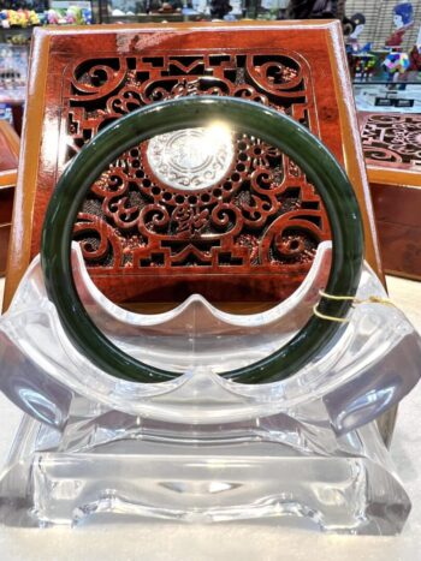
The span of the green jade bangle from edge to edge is 7.3cm.
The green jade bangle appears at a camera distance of 18.8cm.
